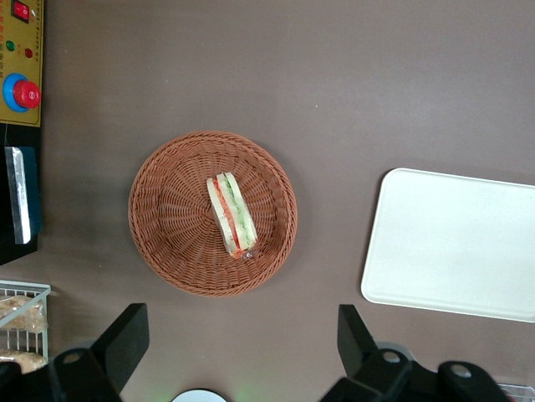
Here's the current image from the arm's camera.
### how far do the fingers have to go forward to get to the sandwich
362 millimeters

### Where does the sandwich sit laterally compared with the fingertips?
left 48 millimeters

